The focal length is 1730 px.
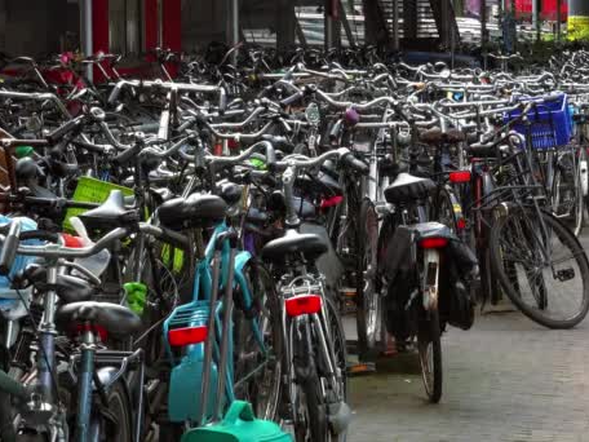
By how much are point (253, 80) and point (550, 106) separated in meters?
2.83

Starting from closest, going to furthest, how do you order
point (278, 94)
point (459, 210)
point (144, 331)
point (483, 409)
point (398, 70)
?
point (144, 331) < point (483, 409) < point (459, 210) < point (278, 94) < point (398, 70)

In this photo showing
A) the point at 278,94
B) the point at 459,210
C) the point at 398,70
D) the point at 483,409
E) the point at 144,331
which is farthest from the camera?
the point at 398,70

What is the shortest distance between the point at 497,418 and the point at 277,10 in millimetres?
19616

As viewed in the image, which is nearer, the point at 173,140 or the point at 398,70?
the point at 173,140

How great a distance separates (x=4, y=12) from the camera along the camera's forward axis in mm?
18372

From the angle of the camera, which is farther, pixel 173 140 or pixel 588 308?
pixel 588 308

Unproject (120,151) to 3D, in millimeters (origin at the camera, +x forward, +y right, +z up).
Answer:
(7074, -712, 283)

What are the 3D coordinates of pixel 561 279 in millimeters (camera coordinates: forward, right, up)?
(8883, 1371, -302)

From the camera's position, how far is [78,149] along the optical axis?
803 centimetres

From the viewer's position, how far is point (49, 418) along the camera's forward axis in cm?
376

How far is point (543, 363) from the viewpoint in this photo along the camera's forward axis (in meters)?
7.98

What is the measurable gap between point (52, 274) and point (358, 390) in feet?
11.7

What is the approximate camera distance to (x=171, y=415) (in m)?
5.07

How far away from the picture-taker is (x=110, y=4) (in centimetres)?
2117

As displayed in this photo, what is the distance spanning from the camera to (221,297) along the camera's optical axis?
5.10 meters

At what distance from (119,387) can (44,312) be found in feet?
1.58

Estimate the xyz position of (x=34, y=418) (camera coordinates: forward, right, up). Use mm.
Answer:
(3753, -566, -428)

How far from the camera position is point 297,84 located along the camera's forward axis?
39.1 ft

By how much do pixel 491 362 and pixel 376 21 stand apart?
73.1ft

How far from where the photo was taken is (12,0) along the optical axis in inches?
732

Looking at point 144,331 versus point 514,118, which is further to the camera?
point 514,118

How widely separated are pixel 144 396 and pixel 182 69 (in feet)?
29.6
